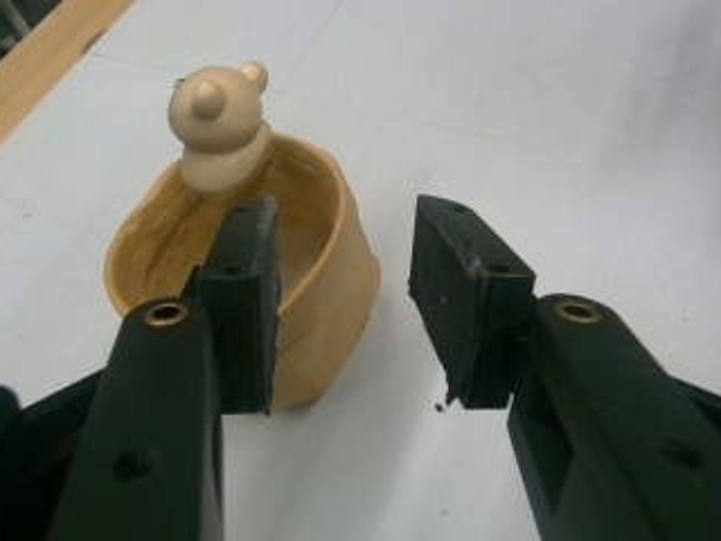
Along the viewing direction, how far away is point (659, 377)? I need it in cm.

6.7 centimeters

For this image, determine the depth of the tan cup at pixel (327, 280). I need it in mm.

135 millimeters

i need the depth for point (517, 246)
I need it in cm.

21.6 centimeters

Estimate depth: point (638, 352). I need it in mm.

72 millimeters

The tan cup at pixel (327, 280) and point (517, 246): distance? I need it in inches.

4.4 inches

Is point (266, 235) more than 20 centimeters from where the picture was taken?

nope

